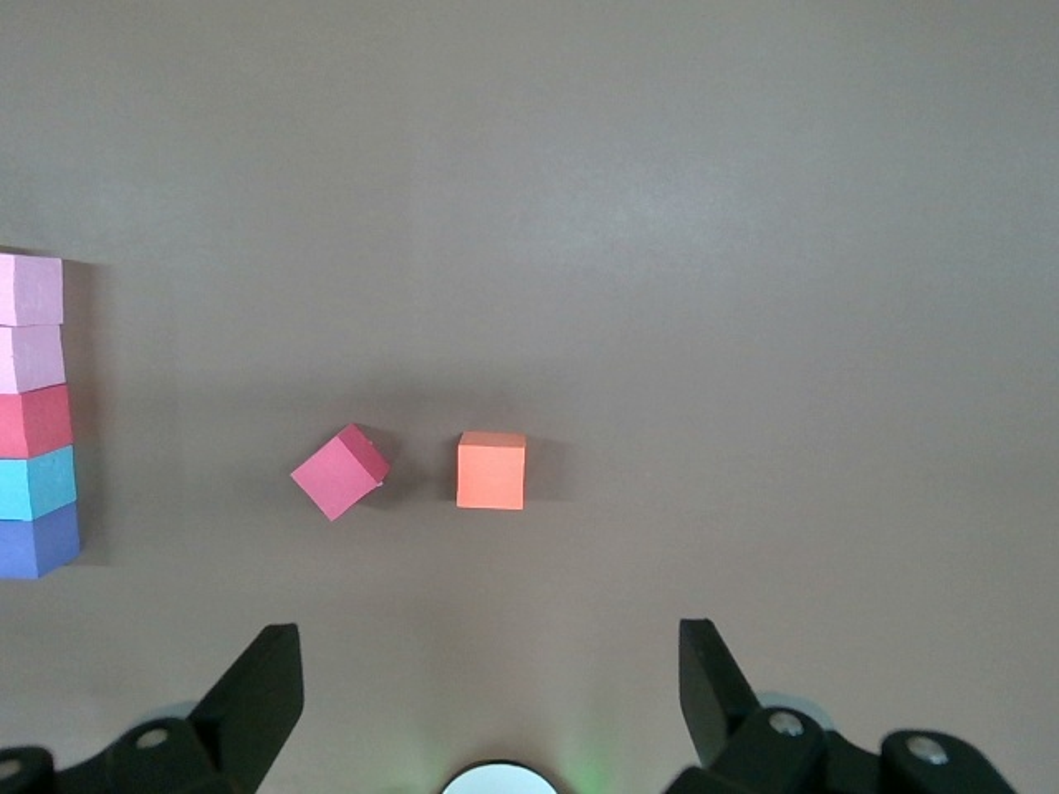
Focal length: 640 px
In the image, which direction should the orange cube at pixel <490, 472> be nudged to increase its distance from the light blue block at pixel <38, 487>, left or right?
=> Right.
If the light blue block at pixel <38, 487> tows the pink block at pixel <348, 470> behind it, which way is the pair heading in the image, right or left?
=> Left.
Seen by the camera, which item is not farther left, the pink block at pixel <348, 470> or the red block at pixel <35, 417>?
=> The pink block.
